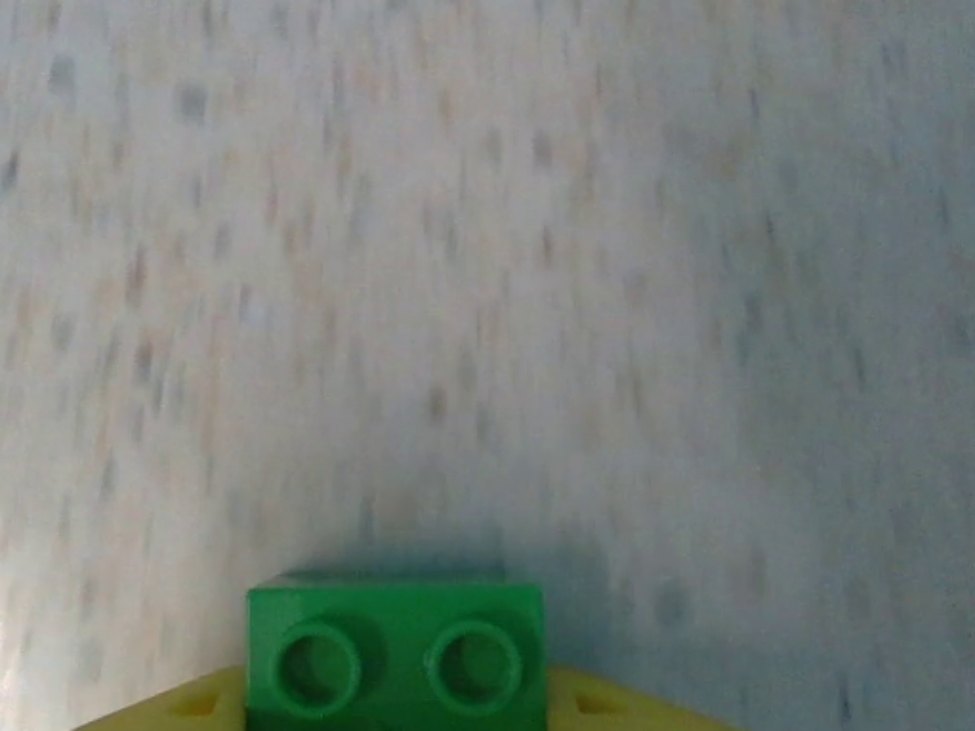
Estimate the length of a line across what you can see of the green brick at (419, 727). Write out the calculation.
Real size ≈ 3.0 cm
Edge pixels: (247, 727), (544, 727)
Apparent size = 544 - 247 = 297 px
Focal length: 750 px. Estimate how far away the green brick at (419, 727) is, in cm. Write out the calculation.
Distance from the camera = focal length · real size / apparent size = 750 · 3.0 / 297 = 7.6 cm
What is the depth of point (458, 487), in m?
0.101
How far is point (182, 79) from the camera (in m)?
0.104
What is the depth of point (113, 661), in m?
0.099
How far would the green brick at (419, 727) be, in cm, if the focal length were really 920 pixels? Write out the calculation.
Distance from the camera = focal length · real size / apparent size = 920 · 3.0 / 297 = 9.3 cm
